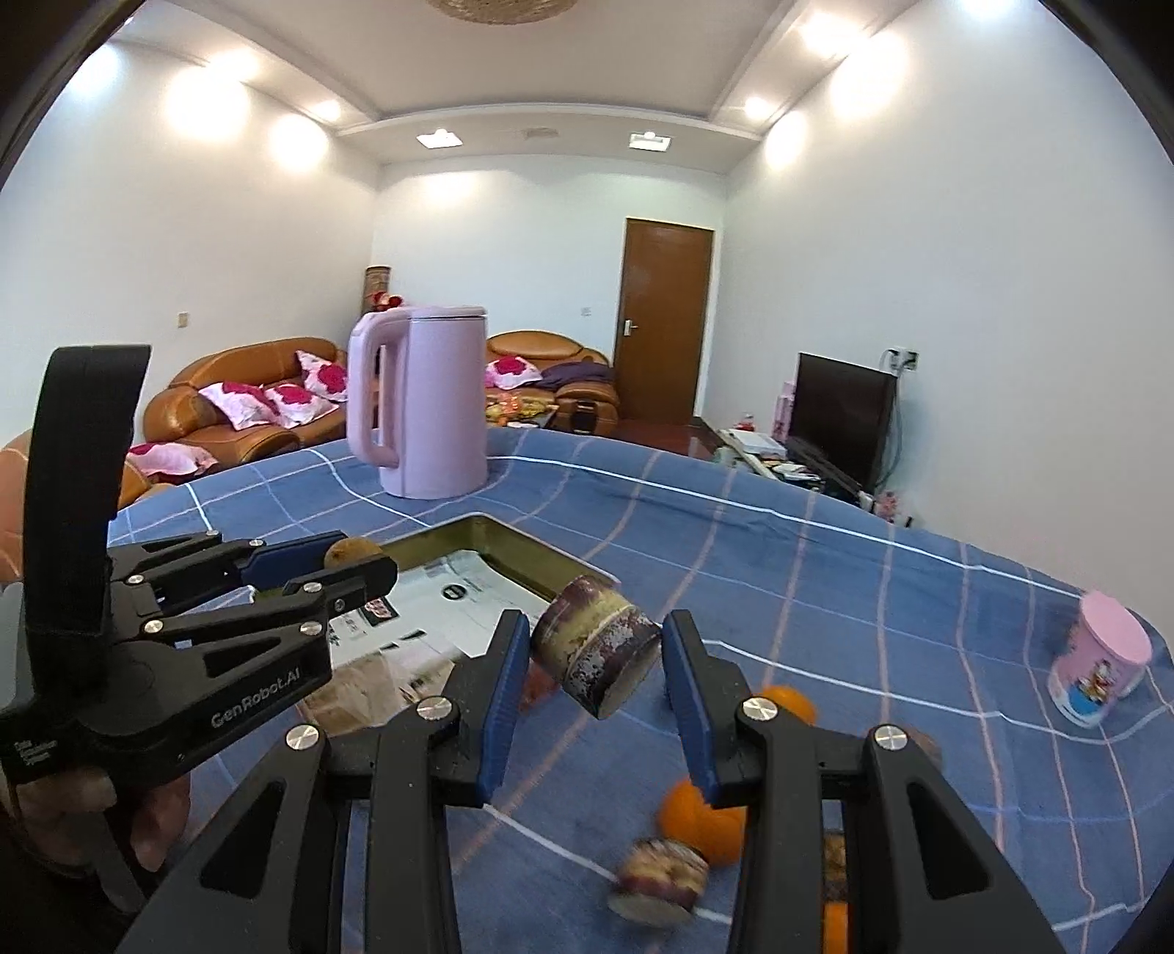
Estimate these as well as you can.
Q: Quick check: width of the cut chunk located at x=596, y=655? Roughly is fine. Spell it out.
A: Three centimetres
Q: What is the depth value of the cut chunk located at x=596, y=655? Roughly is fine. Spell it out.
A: Eleven centimetres
